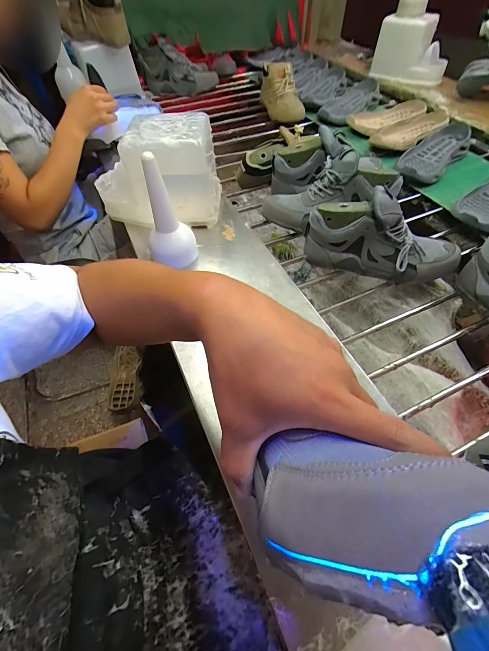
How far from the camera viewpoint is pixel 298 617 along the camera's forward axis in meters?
0.272

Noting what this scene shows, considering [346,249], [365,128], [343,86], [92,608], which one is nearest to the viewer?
[92,608]

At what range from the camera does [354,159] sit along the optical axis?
0.553m

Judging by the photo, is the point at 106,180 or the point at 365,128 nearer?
the point at 106,180

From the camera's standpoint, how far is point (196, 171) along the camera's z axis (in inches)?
20.62

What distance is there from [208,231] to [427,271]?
1.425 feet

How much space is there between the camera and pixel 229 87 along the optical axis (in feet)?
3.841

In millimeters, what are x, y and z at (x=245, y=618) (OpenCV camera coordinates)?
(1, 377, 365)

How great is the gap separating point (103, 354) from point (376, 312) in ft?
3.663

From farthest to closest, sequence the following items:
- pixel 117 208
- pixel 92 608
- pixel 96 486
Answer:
pixel 117 208, pixel 96 486, pixel 92 608

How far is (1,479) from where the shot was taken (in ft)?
0.651

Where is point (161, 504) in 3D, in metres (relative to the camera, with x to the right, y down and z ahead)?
(-0.112, 0.244, 0.387)

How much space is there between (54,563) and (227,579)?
257 millimetres

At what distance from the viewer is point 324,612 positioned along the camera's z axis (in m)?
0.275

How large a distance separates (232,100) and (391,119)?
57.7 centimetres

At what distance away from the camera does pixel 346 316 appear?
741mm

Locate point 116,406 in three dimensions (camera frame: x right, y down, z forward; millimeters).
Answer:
(-338, 215, 754)

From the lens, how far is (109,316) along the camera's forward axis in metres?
0.287

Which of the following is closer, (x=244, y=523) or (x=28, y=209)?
(x=244, y=523)

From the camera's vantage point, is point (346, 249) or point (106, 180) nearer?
point (346, 249)

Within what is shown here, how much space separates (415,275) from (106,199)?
0.638 metres

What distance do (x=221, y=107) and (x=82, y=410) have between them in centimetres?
127.4

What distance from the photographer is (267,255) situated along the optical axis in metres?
0.559
